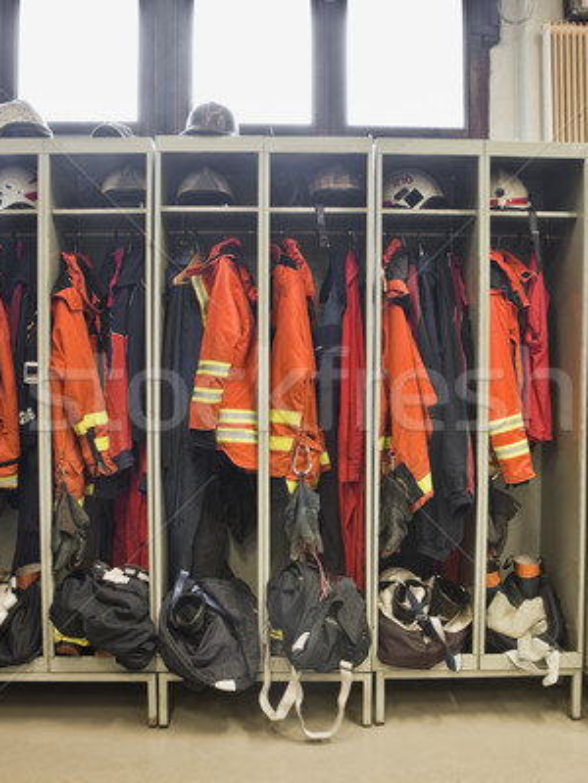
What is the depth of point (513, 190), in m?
2.412
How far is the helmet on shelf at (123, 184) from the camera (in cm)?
234.0
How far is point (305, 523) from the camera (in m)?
2.230
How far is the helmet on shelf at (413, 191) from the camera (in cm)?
236.5
